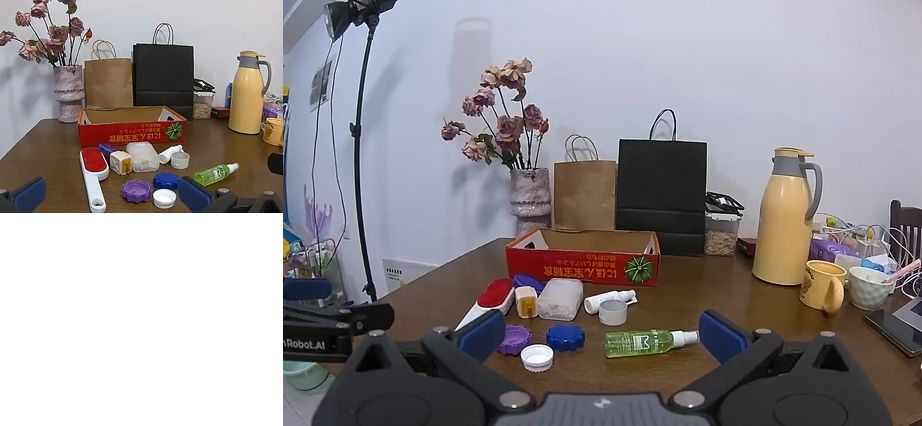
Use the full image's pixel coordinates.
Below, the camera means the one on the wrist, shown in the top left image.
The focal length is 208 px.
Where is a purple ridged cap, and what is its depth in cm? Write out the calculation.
Location: (136, 191)
Edge pixels: (121, 191), (152, 191)
Size in pixels = 152 - 121 = 31 px
Real size: about 5.5 cm
Depth = focal length * real size / size in pixels = 208 * 5.5 / 31 = 36.9 cm
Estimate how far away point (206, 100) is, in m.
0.888
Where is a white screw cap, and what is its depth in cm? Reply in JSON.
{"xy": [164, 198], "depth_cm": 34.4}
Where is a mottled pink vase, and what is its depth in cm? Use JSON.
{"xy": [69, 92], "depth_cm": 84.2}
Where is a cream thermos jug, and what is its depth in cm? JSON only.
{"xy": [247, 92], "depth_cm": 65.7}
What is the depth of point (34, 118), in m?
1.004
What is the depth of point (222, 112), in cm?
90.3
